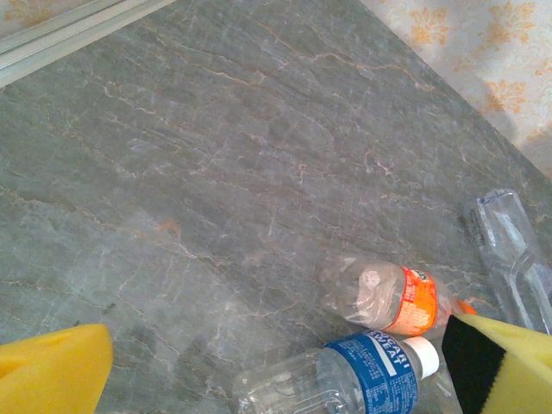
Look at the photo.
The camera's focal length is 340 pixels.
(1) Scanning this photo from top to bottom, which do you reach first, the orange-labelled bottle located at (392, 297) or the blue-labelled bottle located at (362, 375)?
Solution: the orange-labelled bottle
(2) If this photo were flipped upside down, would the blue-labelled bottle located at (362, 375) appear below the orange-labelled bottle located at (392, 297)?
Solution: no
